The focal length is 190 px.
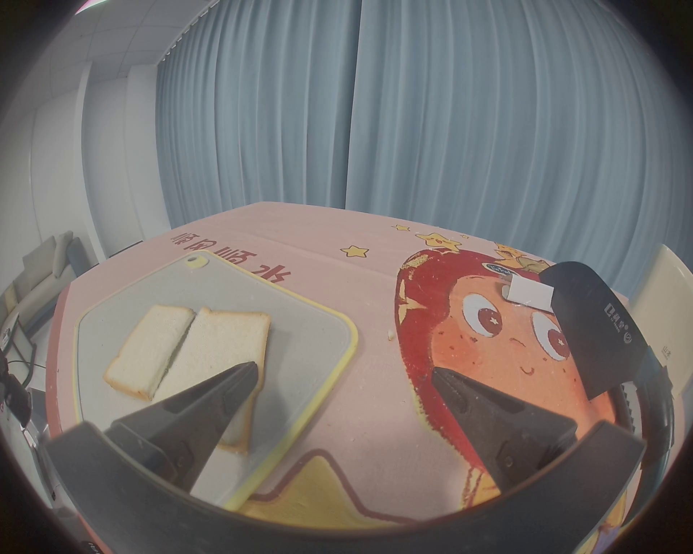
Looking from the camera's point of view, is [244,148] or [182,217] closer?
[244,148]

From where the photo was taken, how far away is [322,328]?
0.421ft

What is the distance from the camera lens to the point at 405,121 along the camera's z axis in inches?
25.59

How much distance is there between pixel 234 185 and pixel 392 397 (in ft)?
5.475

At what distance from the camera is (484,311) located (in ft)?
0.498

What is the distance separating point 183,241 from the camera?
26.4 cm

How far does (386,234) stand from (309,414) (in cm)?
28.3

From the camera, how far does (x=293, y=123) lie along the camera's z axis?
85.4cm

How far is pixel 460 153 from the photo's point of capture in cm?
62.7

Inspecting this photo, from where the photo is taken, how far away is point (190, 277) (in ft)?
0.557

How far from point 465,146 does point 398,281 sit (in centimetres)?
82.4

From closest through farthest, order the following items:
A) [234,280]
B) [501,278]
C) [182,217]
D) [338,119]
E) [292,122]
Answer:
[234,280]
[501,278]
[338,119]
[292,122]
[182,217]

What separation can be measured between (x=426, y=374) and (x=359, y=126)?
38.10 inches

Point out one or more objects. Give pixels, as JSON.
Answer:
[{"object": "black knife blade", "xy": [588, 325]}]

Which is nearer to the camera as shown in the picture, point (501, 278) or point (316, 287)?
point (316, 287)

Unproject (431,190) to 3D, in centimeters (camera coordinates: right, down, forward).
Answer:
(38.8, -39.1, 76.0)

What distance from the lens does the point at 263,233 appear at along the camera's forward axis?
0.292 m

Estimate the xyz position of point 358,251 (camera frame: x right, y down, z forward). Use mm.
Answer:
(16, -34, 245)
